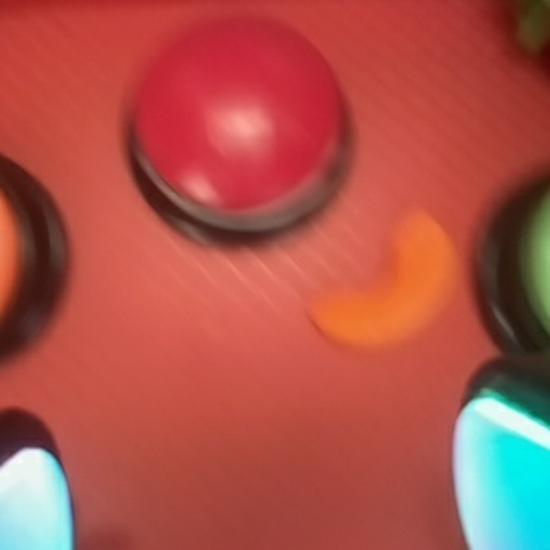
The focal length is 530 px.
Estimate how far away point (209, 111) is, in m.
0.17
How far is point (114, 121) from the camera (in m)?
0.21
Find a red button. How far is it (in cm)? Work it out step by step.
Pixel: (240, 124)
Edge pixels: (134, 118), (343, 118)
Apparent span = 343 - 134 = 209 px
True span ≈ 7.2 cm
Depth = focal length · true span / apparent span = 530 · 7.2 / 209 = 18.3 cm
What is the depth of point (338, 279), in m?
0.21
